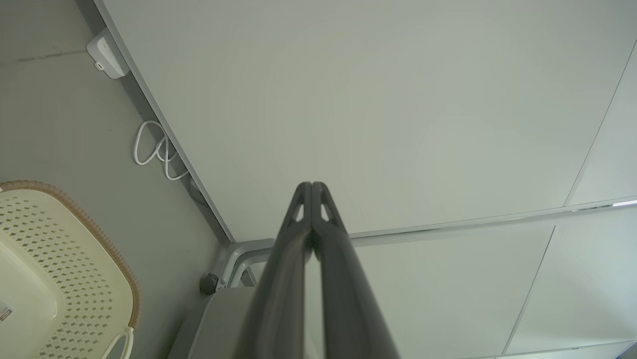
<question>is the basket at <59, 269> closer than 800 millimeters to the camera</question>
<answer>yes</answer>
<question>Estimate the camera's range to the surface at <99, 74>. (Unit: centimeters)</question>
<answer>It's about 56.5 centimeters away.</answer>
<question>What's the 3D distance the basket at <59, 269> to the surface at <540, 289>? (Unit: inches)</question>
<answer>60.4 inches</answer>
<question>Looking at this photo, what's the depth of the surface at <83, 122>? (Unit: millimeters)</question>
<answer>511 millimeters, roughly.</answer>
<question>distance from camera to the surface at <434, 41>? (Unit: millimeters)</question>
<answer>It's roughly 546 millimeters from the lens.</answer>
